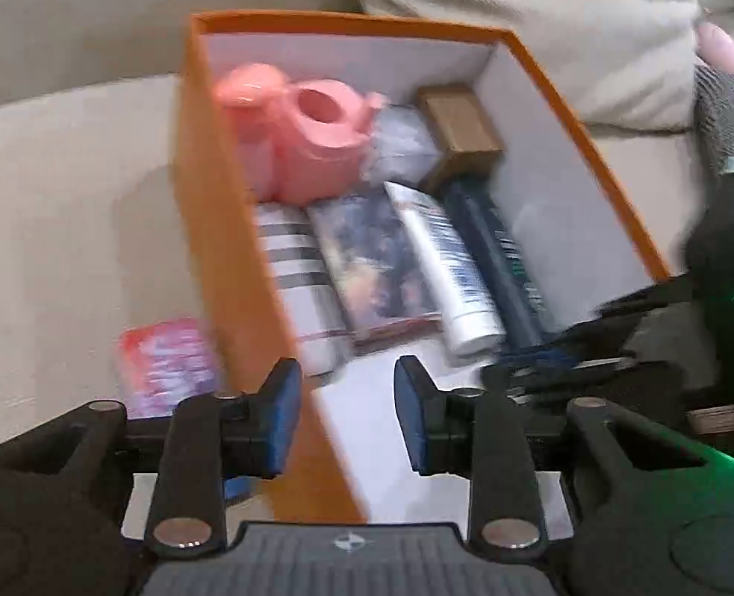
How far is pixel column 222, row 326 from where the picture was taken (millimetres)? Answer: 260 mm
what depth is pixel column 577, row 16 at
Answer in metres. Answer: 0.405 m
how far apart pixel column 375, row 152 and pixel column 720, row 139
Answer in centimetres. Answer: 41.8 cm
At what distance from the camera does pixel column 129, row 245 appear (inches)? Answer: 11.8 in
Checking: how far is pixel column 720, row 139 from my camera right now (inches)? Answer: 19.7 in
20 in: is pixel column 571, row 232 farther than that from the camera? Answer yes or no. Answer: no
